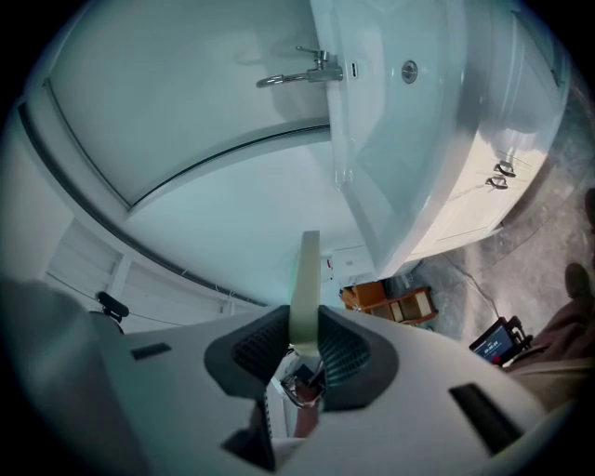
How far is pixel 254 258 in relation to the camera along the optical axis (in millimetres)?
1381

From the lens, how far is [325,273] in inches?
52.46

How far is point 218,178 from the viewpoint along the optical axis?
60.9cm

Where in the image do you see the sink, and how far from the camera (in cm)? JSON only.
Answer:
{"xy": [417, 139], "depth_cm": 26.8}

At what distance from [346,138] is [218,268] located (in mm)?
1782

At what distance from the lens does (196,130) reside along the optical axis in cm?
50.5

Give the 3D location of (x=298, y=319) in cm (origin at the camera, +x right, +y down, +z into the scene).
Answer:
(-0.4, 6.5, 10.2)

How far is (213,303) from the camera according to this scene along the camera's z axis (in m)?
2.16

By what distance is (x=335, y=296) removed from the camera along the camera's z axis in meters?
3.44

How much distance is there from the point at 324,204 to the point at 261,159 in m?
0.44

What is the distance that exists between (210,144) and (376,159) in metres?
0.80

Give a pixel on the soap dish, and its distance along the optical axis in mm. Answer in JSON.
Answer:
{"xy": [304, 279], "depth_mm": 117}

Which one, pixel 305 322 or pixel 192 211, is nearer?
pixel 305 322

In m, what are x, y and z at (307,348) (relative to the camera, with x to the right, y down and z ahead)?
(0.003, 0.093, 0.100)

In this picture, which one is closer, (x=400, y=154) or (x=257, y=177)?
(x=400, y=154)

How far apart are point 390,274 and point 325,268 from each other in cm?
97.2

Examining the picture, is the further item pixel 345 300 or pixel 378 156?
pixel 345 300

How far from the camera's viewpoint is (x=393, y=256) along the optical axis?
0.29m

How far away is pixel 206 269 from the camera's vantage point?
1.55m
